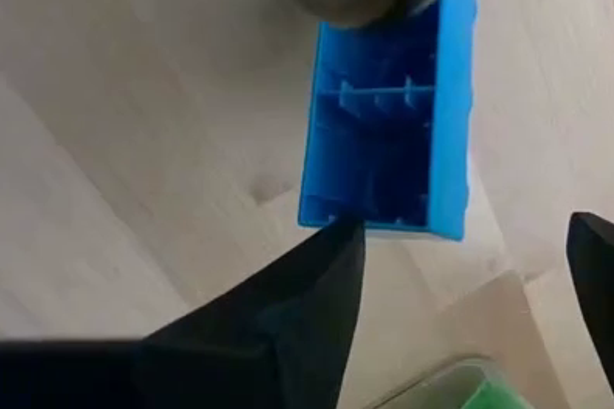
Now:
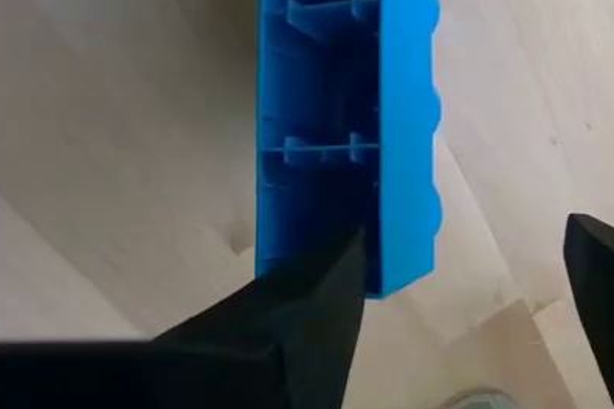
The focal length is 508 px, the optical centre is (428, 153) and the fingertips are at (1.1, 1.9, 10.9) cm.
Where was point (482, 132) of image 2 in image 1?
[490, 108]
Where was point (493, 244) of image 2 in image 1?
[491, 214]
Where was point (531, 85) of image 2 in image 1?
[534, 69]
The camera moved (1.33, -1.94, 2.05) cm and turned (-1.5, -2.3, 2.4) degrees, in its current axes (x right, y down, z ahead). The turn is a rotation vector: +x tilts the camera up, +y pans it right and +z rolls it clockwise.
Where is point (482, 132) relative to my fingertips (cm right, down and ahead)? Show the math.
Same point in image 1: (490, 108)
Lens distortion: small
Corrected for the turn = (490, 108) rotated by (1.5, 2.3, -2.4) degrees = (509, 91)
Parallax in y = 91 − 132 = -41 px
Pixels from centre = 91 − 153 = -62 px
Depth = (focal length × move down − pixels from centre × move ahead) / parallax = (508 × (-1.94) − (-62) × 2.05) / (-41) = (-985.52 − (-127.1)) / (-41) = -858.42 / (-41) = 20.9 cm
Right of the camera = (x − centre x) × depth / focal length = (482 − 428) × 20.9 / 508 = 2.2 cm
Down from the camera = (y − centre y) × depth / focal length = (132 − 153) × 20.9 / 508 = -0.9 cm
Offset = (right, down, depth) − fingertips = (2.2, -0.9, 20.9) − (1.1, 1.9, 10.9) = (1.1, -2.8, 10.0) cm
Between the fingers? no
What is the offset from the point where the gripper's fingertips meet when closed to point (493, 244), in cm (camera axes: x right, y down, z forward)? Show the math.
Same point in image 1: (491, 214)
Lens distortion: small
Corrected for the turn = (491, 214) rotated by (1.5, 2.3, -2.4) degrees = (514, 198)
Parallax in y = 198 − 244 = -46 px
Pixels from centre = 198 − 153 = 45 px
Depth = (focal length × move down − pixels from centre × move ahead) / parallax = (508 × (-1.94) − 45 × 2.05) / (-46) = (-985.52 − 92.25) / (-46) = -1077.77 / (-46) = 23.4 cm
Right of the camera = (x − centre x) × depth / focal length = (493 − 428) × 23.4 / 508 = 3.0 cm
Down from the camera = (y − centre y) × depth / focal length = (244 − 153) × 23.4 / 508 = 4.2 cm
Offset = (right, down, depth) − fingertips = (3.0, 4.2, 23.4) − (1.1, 1.9, 10.9) = (1.9, 2.3, 12.5) cm
Between the fingers? no
